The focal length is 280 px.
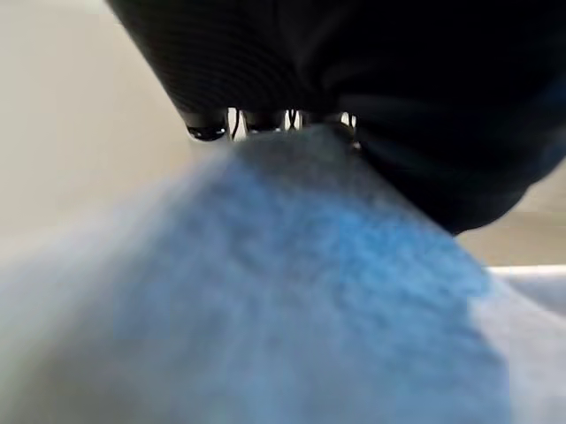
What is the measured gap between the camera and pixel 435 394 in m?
0.069

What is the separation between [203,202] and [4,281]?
83mm

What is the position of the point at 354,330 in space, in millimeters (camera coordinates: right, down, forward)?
(19, 30, 79)

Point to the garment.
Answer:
[293,292]

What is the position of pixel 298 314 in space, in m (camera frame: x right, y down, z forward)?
(0.003, 0.026, 0.084)

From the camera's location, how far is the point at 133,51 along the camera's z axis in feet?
0.743

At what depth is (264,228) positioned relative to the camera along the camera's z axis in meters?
0.103

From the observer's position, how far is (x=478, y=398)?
69 millimetres

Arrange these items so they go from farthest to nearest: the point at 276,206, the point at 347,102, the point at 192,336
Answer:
the point at 276,206 → the point at 192,336 → the point at 347,102

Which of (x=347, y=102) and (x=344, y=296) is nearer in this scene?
(x=347, y=102)

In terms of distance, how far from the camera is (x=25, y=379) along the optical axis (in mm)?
87

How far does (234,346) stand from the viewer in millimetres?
81

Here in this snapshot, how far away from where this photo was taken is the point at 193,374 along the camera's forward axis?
0.078 meters

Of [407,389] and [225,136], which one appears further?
[225,136]

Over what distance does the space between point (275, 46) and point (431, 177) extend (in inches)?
2.00

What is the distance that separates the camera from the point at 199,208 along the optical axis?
0.112 m

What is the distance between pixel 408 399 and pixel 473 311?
0.034 m

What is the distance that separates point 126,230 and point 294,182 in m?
0.071
